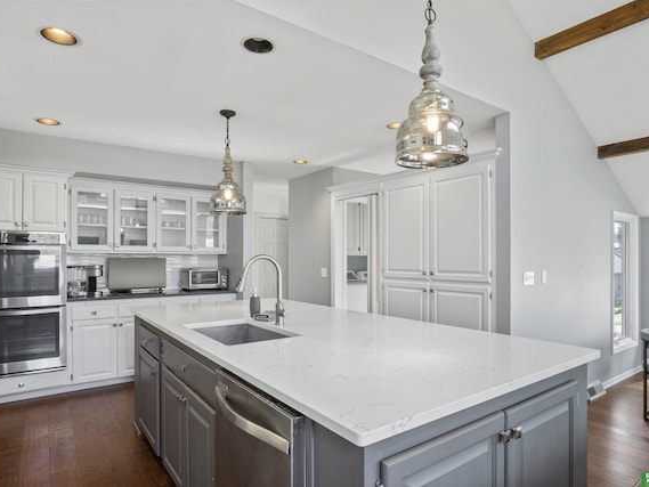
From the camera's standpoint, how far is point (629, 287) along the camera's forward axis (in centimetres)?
481

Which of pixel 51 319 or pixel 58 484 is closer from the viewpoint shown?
pixel 58 484

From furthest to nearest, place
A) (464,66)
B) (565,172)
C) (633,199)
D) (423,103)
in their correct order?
(633,199)
(565,172)
(464,66)
(423,103)

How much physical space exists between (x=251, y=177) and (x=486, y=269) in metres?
2.96

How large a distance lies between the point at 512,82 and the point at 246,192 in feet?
9.88

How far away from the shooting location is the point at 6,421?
3223mm

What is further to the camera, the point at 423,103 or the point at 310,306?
the point at 310,306

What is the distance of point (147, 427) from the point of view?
2.65 metres

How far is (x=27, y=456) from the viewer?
266 cm

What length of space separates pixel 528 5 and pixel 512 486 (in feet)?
10.7

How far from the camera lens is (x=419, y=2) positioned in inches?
94.3

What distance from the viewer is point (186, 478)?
198 cm

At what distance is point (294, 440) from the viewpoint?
115 cm

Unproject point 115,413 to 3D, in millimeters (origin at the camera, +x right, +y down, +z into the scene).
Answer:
(-1722, 1404, 3379)

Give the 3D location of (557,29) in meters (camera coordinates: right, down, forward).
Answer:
(1.84, -1.70, 3.18)

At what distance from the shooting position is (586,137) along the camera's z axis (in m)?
3.97

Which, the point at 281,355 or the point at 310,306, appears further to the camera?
the point at 310,306

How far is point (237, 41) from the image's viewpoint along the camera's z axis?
84.8 inches

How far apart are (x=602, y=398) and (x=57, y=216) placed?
539cm

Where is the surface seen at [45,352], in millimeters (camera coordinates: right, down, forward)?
(-2508, 984, 3685)

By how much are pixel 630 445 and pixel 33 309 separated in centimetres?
486

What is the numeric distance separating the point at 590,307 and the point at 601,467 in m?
1.80

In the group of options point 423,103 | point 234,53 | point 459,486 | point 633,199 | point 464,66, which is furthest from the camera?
point 633,199
